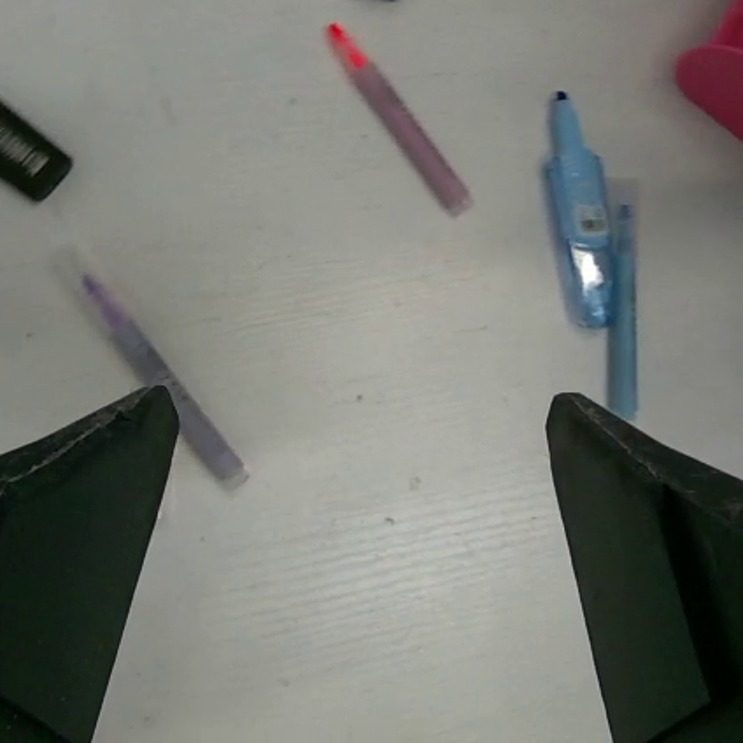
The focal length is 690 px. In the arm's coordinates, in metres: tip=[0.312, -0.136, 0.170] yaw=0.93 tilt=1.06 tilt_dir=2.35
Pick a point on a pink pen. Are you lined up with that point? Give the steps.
Pink pen: pixel (374, 86)
Going straight down, the gripper lands at: (280, 420)
Gap right in the image ≈ 0.037 m
Gap up in the image ≈ 0.152 m
Image right, in the arm's axes = (cos(yaw), sin(yaw)) = (cos(0.93), sin(0.93)) = (0.598, 0.802)
Image up, in the arm's axes = (-sin(yaw), cos(yaw)) = (-0.802, 0.598)
Move = gap right × image right + gap up × image up = 0.037 × (0.598, 0.802) + 0.152 × (-0.802, 0.598) = (-0.100, 0.121) m
Target = tip + move = (0.312, -0.136) + (-0.100, 0.121) = (0.212, -0.015) m
Length of the move = √((-0.100)² + 0.121²) = 0.157 m
Lined up (within 0.02 m)? 0.157 ≥ 0.02, so no
